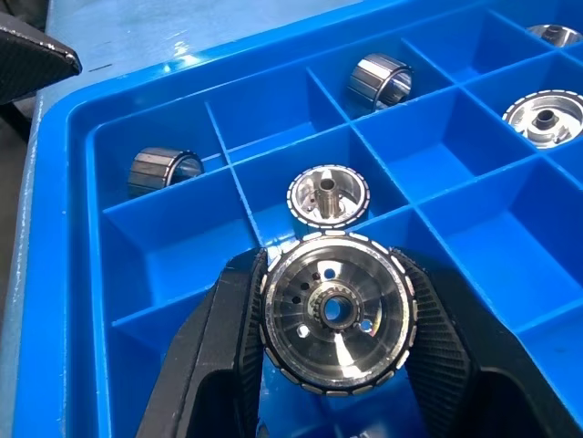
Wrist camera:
Query: Depth comparison between the point at <30, 407> and the point at <86, 167>: which is farther?
Result: The point at <86, 167>
Query: Determine the distance from the point at <30, 407> to the point at <86, 167>.
Result: 0.093 meters
Query: Could you estimate how far the point at <75, 354> is from the camera?
Result: 0.096 meters
